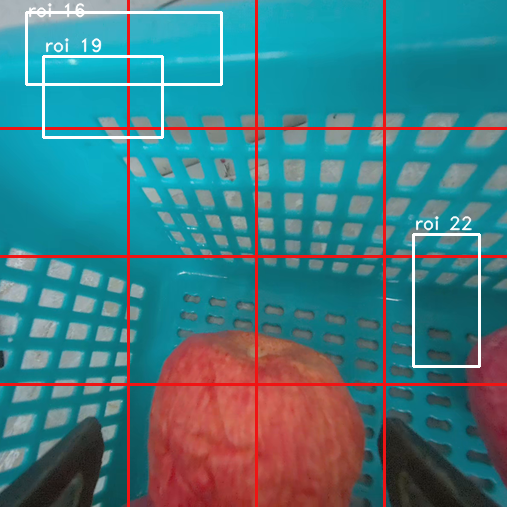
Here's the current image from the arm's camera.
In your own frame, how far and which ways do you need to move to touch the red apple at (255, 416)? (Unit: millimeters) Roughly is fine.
Approximately 3 mm to the right, 21 mm up and 12 mm back.

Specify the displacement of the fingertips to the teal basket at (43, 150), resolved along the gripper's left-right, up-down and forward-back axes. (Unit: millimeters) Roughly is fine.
Looks like 64 mm to the left, 77 mm up and 33 mm forward.

